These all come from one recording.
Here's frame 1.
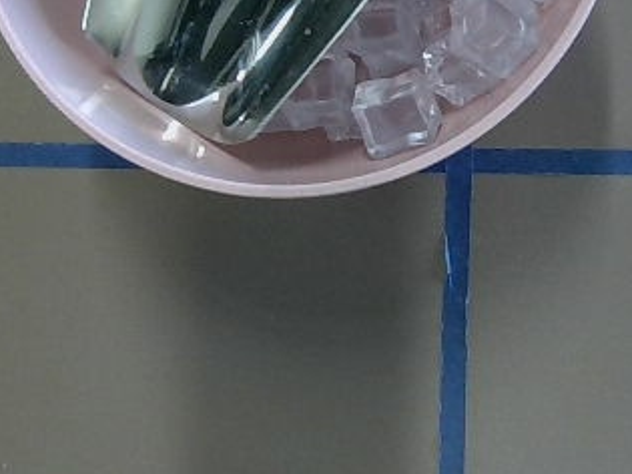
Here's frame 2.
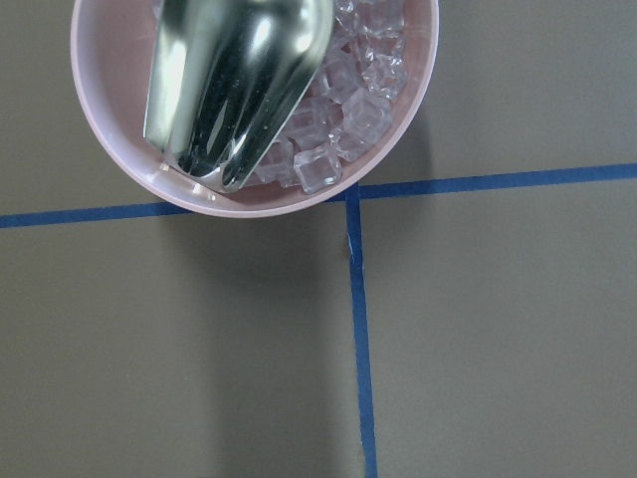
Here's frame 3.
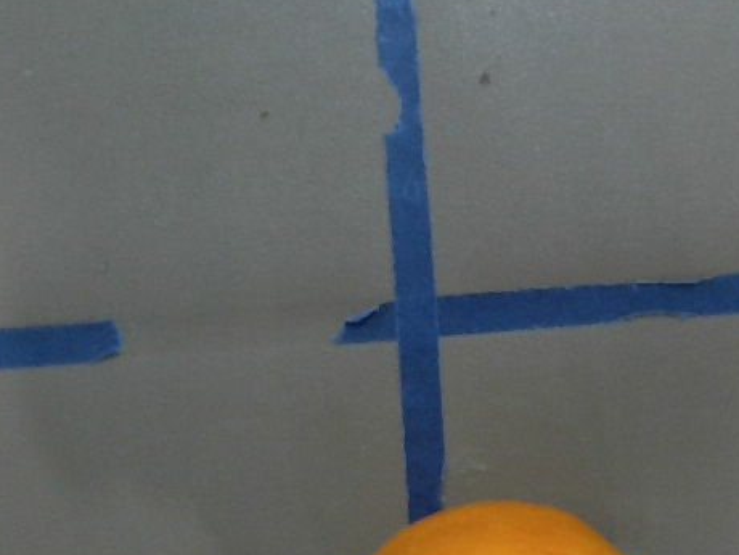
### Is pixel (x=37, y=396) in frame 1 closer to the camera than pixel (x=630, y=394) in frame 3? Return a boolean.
False

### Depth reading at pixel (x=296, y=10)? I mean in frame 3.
Approximately 18.0 cm

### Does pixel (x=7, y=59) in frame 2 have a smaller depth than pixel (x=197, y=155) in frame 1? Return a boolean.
False

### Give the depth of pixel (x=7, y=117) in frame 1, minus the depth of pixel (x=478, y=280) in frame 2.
7.4 cm

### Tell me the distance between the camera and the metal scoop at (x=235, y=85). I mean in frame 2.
Approximately 26.3 cm

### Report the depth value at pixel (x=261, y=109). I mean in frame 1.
Approximately 29.8 cm

